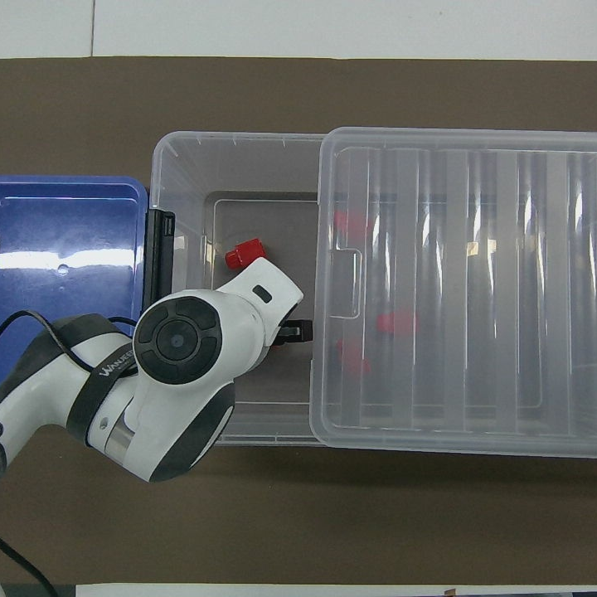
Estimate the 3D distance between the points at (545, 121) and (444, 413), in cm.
50.9
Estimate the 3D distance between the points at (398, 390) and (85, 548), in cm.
51.7
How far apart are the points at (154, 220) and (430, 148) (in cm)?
35.3
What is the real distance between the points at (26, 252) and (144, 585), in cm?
51.9
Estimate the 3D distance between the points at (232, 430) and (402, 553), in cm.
30.1
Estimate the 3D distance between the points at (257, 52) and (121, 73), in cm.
21.6
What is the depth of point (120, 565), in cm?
81.3
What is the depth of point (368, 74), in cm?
89.3
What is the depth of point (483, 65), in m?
0.896
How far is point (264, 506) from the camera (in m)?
0.821
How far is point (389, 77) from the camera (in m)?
0.893
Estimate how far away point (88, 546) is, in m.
0.813
